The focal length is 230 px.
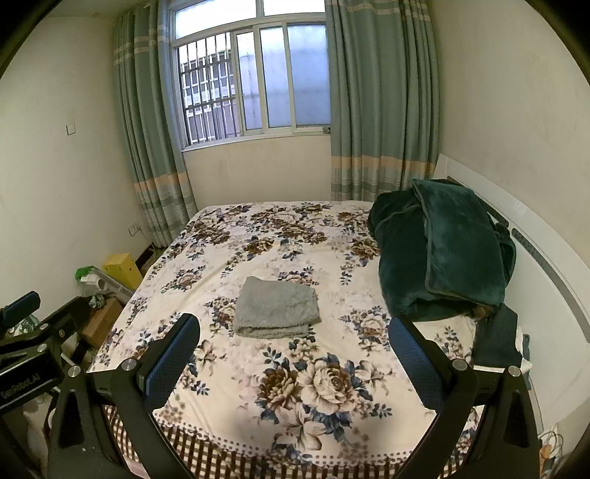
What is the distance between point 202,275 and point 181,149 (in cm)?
132.4

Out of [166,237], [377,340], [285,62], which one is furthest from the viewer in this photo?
[166,237]

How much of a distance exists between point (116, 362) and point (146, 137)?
1.763 m

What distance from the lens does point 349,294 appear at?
926 mm

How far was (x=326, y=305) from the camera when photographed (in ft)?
2.926

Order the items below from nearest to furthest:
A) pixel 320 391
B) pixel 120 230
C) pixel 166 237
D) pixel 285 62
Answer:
1. pixel 320 391
2. pixel 285 62
3. pixel 120 230
4. pixel 166 237

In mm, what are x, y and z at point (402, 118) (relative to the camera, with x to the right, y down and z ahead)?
(798, -964, 1318)

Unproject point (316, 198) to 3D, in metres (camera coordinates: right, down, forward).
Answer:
(0.190, -0.429, 1.884)

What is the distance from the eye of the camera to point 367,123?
55.84 inches

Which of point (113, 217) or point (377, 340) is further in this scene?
point (113, 217)

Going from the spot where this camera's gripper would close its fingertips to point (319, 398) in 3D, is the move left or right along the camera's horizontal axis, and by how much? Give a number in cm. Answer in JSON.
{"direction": "right", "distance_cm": 7.6}

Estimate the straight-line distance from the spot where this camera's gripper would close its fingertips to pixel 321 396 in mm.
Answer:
619

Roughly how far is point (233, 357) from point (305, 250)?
66.5cm

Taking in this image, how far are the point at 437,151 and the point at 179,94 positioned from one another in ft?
7.434

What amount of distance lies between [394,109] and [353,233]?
102.3cm

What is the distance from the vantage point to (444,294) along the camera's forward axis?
0.638 meters

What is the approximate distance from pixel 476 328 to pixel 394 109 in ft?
4.913

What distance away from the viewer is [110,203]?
1539 millimetres

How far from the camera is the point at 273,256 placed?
3.806 ft

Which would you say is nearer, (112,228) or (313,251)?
(313,251)

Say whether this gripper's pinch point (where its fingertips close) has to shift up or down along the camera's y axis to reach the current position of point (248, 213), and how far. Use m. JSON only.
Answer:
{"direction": "up", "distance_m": 0.295}

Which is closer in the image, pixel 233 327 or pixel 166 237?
pixel 233 327

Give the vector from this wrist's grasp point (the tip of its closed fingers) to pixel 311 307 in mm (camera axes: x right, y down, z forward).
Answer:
(59, 171, 662)

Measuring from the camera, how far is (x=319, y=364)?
0.679 m

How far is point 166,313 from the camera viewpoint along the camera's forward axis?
0.870 metres

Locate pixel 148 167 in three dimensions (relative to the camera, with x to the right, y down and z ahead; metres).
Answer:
(-1.338, -0.758, 1.673)

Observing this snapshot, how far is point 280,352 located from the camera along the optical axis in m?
0.724
